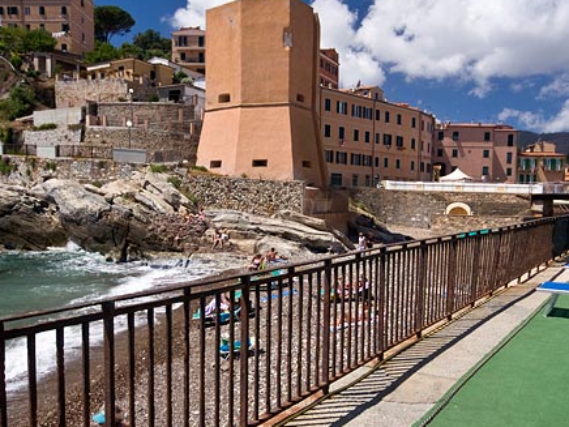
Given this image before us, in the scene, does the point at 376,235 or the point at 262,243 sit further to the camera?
the point at 376,235

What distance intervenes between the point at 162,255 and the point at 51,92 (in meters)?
33.9

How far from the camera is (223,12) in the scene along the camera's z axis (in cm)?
3192

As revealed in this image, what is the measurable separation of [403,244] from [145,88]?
4505 centimetres

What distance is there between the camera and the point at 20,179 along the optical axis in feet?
115

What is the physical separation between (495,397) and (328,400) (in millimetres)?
1320

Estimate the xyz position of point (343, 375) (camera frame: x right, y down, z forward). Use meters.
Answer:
(0.54, 1.46, 4.61)

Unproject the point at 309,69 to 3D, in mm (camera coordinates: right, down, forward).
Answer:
(1670, -9416, 33143)

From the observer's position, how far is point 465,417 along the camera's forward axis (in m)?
3.70

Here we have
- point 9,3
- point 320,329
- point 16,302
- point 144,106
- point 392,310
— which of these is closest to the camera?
point 320,329

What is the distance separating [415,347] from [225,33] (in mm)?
29947

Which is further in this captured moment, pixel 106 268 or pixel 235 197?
pixel 235 197

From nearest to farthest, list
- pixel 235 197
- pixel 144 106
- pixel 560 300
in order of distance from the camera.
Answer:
pixel 560 300 → pixel 235 197 → pixel 144 106

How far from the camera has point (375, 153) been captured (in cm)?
5036

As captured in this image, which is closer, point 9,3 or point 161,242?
point 161,242

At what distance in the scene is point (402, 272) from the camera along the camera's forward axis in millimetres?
5327

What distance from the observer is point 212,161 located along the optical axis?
3353 centimetres

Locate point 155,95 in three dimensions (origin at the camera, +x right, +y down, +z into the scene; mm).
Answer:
(-11740, -10754, 46317)

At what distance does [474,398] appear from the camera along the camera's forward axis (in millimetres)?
4014

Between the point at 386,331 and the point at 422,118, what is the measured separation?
5331 centimetres

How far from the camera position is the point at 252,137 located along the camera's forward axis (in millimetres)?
31674

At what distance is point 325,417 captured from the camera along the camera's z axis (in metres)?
3.86

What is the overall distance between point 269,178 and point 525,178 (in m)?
47.2
